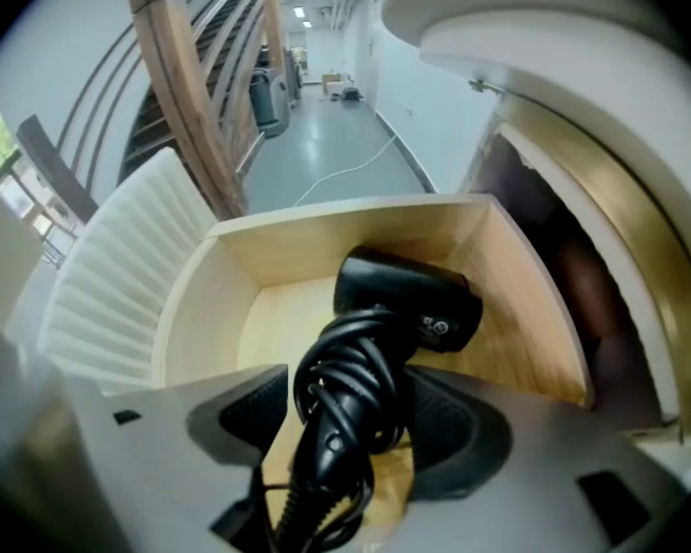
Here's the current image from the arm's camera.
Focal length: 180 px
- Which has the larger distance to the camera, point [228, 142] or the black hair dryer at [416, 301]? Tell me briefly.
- Point [228, 142], I'd say.
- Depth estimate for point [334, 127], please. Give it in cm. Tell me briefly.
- Roughly 165.3 centimeters from the viewpoint.
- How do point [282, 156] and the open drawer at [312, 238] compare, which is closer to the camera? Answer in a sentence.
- It's the open drawer at [312, 238].
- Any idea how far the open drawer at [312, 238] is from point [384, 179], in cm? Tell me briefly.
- Roughly 127.3 centimeters in a straight line.
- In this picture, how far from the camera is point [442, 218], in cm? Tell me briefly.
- Estimated at 15.2 centimeters.
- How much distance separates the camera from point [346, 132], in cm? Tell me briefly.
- Depth: 158.8 centimeters.
